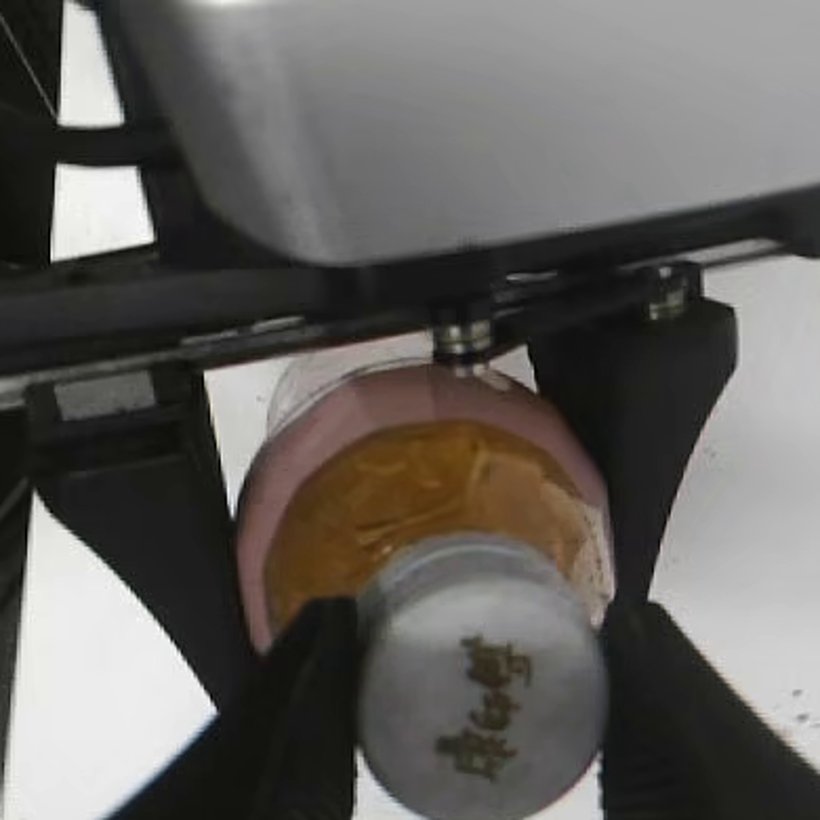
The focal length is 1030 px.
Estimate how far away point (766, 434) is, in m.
0.343
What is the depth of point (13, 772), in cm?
32.6
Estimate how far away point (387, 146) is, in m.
0.075
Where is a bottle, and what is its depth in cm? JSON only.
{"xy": [417, 488], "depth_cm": 14.3}
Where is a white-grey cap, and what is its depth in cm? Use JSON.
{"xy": [482, 688], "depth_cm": 11.0}
